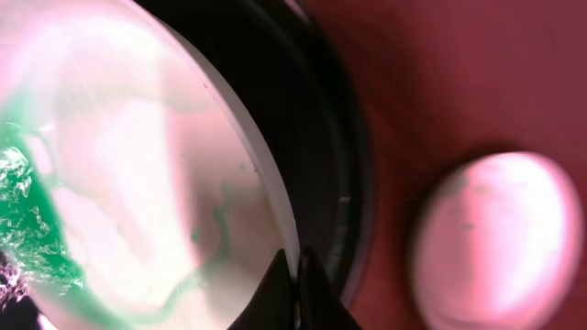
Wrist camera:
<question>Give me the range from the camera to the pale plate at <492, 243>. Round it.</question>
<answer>Roughly 29 cm</answer>
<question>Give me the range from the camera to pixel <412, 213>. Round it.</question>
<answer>Roughly 26 cm</answer>
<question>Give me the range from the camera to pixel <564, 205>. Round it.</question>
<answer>Roughly 29 cm</answer>
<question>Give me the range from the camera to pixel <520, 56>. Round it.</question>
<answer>Roughly 29 cm</answer>
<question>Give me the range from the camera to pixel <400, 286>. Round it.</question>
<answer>Roughly 27 cm</answer>
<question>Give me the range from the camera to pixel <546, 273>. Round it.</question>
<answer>Roughly 30 cm</answer>
